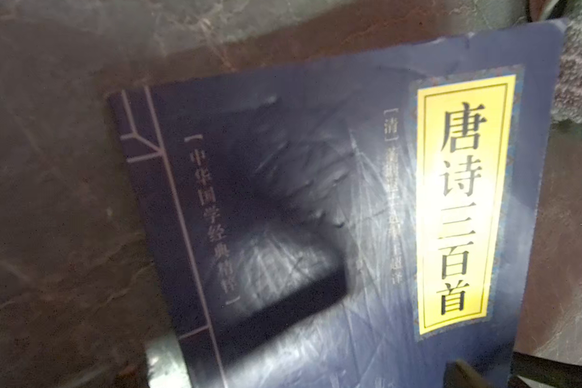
Operator: If a tool must reach the book seen at column 337, row 183 from the side facing the yellow title label seen at column 463, row 113, is that right or left, from the camera's view?
Options: right | left
Robot: right
Operator: Compared with panning right, does panning the camera left carry more or less chance of the yellow title label seen at column 463, row 113 blocking the middle of the view?
Options: more | less
Robot: less
